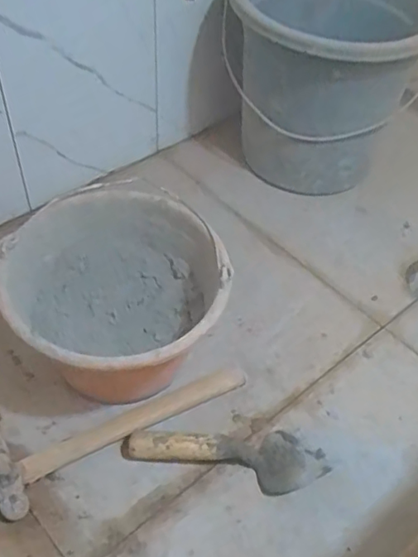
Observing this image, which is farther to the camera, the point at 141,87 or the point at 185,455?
the point at 141,87

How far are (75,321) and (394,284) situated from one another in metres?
0.47

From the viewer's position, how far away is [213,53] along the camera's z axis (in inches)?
39.39

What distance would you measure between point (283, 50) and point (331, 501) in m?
0.57

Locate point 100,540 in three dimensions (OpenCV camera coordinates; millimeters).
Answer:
(-113, 275, 619)

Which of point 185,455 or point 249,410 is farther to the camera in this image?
point 249,410

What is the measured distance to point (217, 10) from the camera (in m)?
0.96

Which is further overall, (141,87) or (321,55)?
(141,87)

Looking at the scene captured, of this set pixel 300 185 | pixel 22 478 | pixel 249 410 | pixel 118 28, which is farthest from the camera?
pixel 300 185

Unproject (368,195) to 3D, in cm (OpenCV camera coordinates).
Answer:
(27.1, -14.0, 102.0)

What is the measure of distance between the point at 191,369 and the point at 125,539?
8.81 inches

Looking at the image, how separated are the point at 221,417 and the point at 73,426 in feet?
0.58

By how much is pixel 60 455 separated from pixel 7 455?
2.23 inches

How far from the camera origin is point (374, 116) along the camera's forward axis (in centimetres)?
89.6

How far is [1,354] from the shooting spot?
0.76m

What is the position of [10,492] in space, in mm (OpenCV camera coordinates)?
(-207, 223, 622)

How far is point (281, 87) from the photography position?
87.0 centimetres

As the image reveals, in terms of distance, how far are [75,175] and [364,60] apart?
46.6cm

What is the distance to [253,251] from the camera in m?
0.92

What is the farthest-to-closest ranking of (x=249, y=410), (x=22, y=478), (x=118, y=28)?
(x=118, y=28) → (x=249, y=410) → (x=22, y=478)

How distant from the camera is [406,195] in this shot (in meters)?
1.02

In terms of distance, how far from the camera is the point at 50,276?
29.49 inches

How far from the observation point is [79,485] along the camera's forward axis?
2.145 ft
